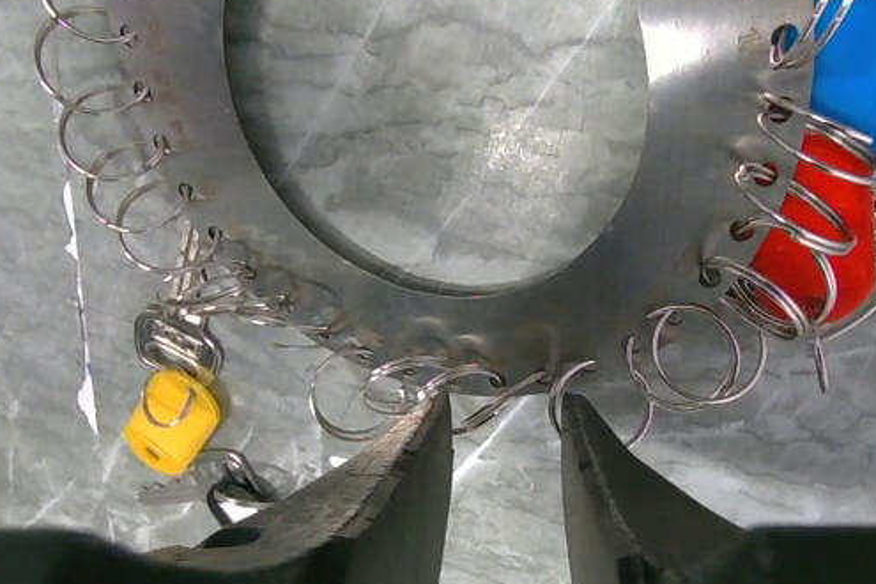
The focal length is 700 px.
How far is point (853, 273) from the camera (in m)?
0.13
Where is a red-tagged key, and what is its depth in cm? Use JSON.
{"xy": [784, 261], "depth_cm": 13.0}
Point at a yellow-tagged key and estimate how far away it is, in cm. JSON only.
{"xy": [174, 420], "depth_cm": 19.4}
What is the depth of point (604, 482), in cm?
9.5
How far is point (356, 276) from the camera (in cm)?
16.1
